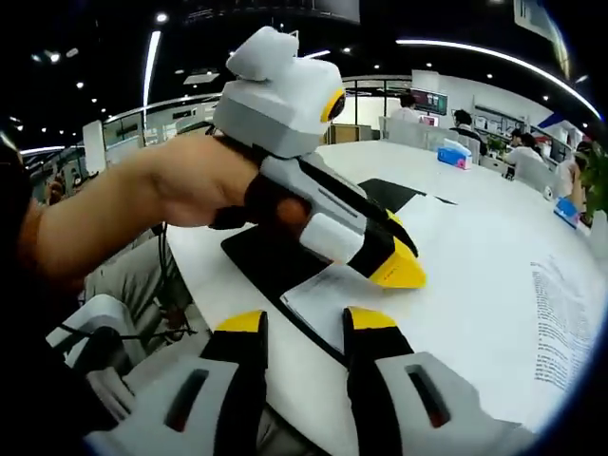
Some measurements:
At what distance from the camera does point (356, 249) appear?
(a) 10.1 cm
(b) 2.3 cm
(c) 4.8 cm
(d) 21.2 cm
(a)
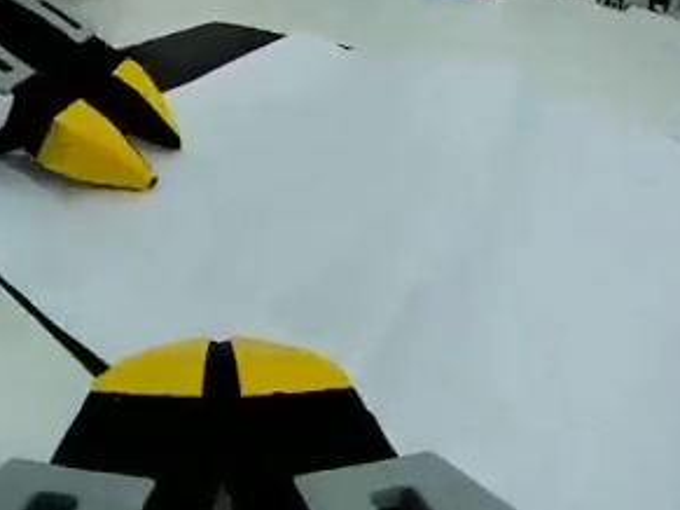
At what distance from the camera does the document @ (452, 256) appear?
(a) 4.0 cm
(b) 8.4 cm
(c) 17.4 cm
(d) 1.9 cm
(c)
